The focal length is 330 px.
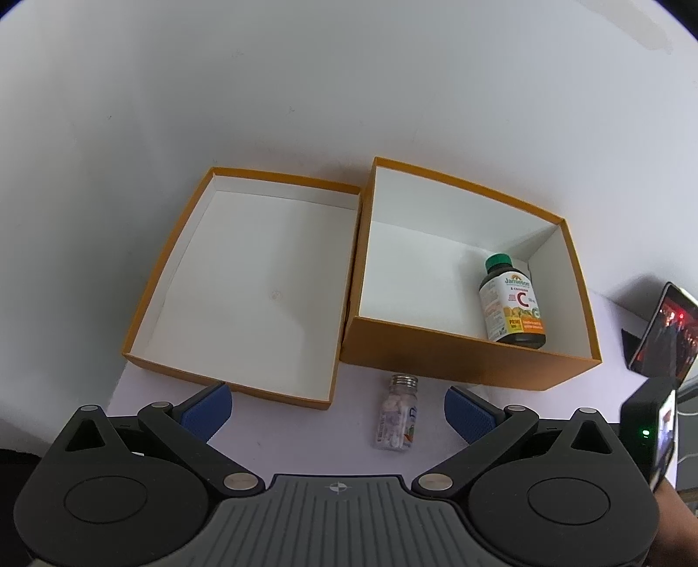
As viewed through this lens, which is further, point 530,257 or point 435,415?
point 530,257

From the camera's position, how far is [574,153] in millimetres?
316

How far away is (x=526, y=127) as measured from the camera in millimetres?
316

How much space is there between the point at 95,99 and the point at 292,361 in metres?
0.571

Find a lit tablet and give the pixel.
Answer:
[662,336]

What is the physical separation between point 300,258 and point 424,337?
20.4cm

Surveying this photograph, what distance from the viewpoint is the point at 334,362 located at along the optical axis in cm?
33.2

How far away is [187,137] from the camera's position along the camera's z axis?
0.443 m

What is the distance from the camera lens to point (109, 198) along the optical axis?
1.862 feet

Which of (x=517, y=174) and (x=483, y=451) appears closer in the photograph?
(x=483, y=451)

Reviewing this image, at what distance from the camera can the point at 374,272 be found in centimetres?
42.6

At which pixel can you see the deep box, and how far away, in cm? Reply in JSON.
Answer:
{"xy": [436, 349], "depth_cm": 30.6}

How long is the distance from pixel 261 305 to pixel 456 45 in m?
0.385

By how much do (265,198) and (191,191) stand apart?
0.657ft

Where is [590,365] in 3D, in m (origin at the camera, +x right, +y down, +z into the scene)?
(0.294, 0.068, 0.295)

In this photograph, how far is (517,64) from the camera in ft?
0.828

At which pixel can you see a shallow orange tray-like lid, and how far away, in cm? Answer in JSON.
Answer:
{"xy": [144, 362], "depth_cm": 30.2}

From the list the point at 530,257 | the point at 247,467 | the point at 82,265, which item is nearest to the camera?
the point at 247,467

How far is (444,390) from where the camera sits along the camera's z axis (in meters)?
0.367

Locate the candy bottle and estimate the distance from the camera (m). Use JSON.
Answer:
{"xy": [398, 415], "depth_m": 0.324}

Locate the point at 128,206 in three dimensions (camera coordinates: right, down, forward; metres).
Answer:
(-0.479, -0.230, 0.607)
